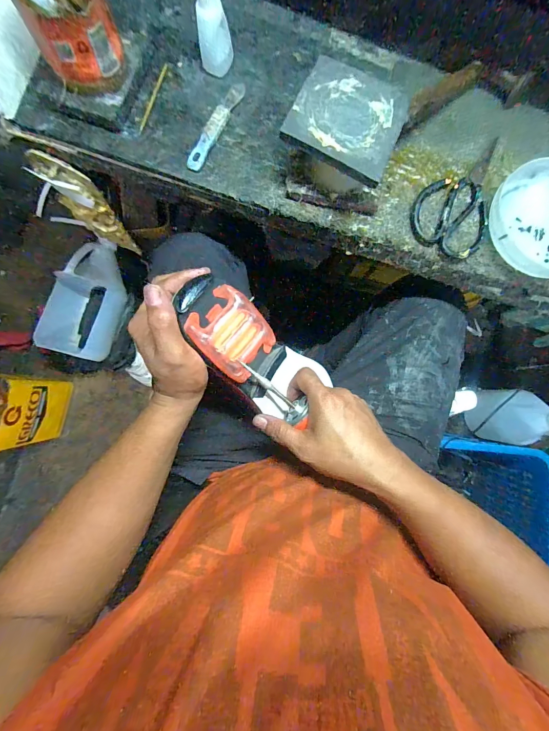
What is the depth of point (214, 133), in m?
0.393
